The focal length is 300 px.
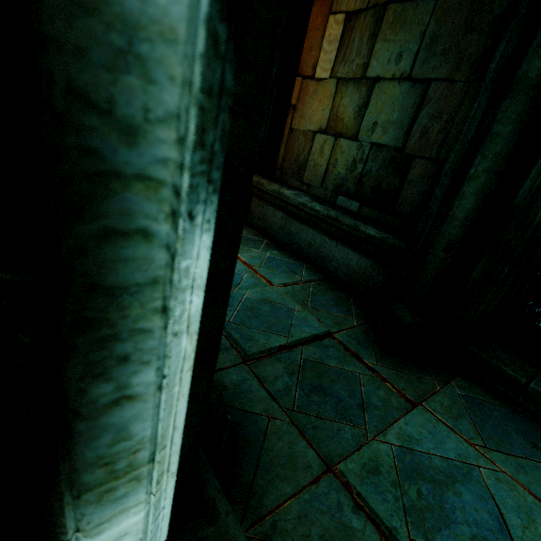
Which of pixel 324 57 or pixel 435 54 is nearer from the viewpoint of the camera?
pixel 435 54

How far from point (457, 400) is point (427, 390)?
0.22 m

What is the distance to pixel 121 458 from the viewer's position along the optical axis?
329mm

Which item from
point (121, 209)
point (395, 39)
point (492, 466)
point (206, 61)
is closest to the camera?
point (121, 209)

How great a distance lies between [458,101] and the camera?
3.21 m

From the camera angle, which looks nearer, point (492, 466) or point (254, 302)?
point (492, 466)

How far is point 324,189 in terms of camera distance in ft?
15.4

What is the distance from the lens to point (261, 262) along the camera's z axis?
13.2 ft

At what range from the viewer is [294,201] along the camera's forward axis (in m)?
4.54

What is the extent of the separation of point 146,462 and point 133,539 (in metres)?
0.17

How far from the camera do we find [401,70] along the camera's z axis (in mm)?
3647

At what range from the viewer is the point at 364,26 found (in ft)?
13.0

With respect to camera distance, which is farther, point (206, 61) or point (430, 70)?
point (430, 70)

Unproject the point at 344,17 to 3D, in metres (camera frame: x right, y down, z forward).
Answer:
(1.01, -3.44, 4.18)

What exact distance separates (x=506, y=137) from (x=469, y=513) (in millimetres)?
2446

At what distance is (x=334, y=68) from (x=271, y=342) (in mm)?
4074

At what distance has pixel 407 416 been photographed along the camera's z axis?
2120 mm

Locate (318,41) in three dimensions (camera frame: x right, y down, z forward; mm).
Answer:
(708, -3403, 4563)

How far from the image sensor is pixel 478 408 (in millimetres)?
2363

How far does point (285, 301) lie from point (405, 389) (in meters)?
1.36

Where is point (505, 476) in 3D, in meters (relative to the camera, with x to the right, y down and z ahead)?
(1.45, 1.27, 1.86)

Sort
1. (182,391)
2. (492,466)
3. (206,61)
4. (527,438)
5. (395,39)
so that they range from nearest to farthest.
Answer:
1. (206,61)
2. (182,391)
3. (492,466)
4. (527,438)
5. (395,39)

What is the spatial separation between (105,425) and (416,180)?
4002mm
